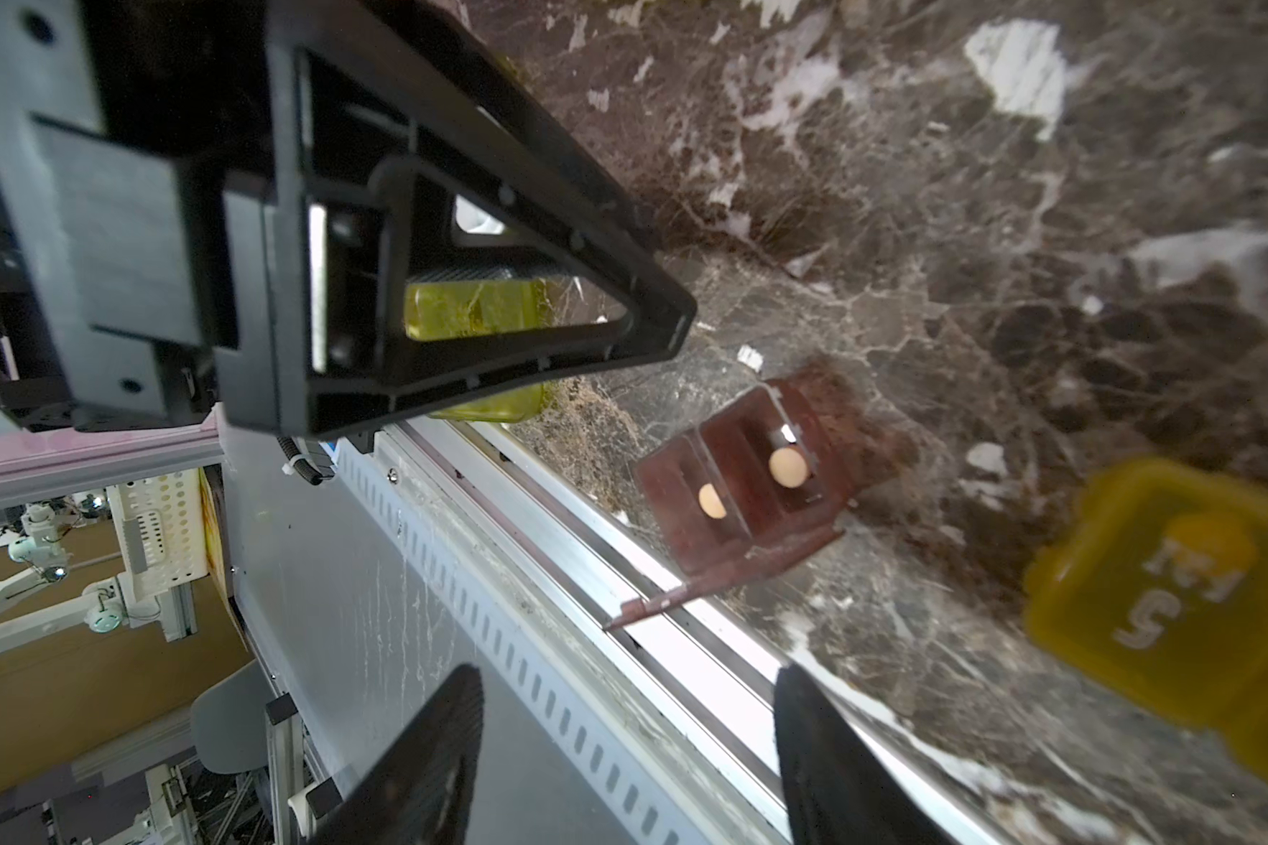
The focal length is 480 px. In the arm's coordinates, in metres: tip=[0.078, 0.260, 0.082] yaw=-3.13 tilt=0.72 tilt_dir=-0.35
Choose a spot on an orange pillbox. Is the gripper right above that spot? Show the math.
Orange pillbox: at (1169, 588)
Spot straight below the gripper: (780, 541)
Gap right in the image ≈ 0.077 m
Gap up in the image ≈ 0.025 m (measured in the arm's xy plane; from this camera angle, the point appears below the landing spot)
Image right, in the arm's axes = (cos(yaw), sin(yaw)) = (cos(-3.13), sin(-3.13)) = (-1.000, -0.012)
Image up, in the arm's axes = (-sin(yaw), cos(yaw)) = (0.012, -1.000)
Move = gap right · image right + gap up · image up = 0.077 · (-1.000, -0.012) + 0.025 · (0.012, -1.000) = (-0.077, -0.026) m
New position = tip + move = (0.078, 0.260) + (-0.077, -0.026) = (0.001, 0.234) m
Length of the move = √((-0.077)² + (-0.026)²) = 0.081 m
Lined up (within 0.02 m)? 0.081 ≥ 0.02, so no
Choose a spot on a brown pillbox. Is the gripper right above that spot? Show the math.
Brown pillbox: at (751, 475)
Spot straight below the gripper: (780, 541)
Gap right in the image ≈ -0.003 m
Gap up in the image ≈ 0.025 m
Image right, in the arm's axes = (cos(yaw), sin(yaw)) = (cos(-3.13), sin(-3.13)) = (-1.000, -0.012)
Image up, in the arm's axes = (-sin(yaw), cos(yaw)) = (0.012, -1.000)
Move = gap right · image right + gap up · image up = -0.003 · (-1.000, -0.012) + 0.025 · (0.012, -1.000) = (0.003, -0.025) m
New position = tip + move = (0.078, 0.260) + (0.003, -0.025) = (0.081, 0.235) m
Length of the move = √(0.003² + (-0.025)²) = 0.025 m
Lined up (within 0.02 m)? 0.025 ≥ 0.02, so no
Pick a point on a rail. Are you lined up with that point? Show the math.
Rail: at (611, 551)
Spot straight below the gripper: (780, 541)
Gap right in the image ≈ -0.071 m
Gap up in the image ≈ -0.028 m
Image right, in the arm's axes = (cos(yaw), sin(yaw)) = (cos(-3.13), sin(-3.13)) = (-1.000, -0.012)
Image up, in the arm's axes = (-sin(yaw), cos(yaw)) = (0.012, -1.000)
Move = gap right · image right + gap up · image up = -0.071 · (-1.000, -0.012) + (-0.028) · (0.012, -1.000) = (0.071, 0.029) m
New position = tip + move = (0.078, 0.260) + (0.071, 0.029) = (0.149, 0.289) m
Length of the move = √(0.071² + 0.029²) = 0.077 m
Lined up (within 0.02 m)? 0.077 ≥ 0.02, so no
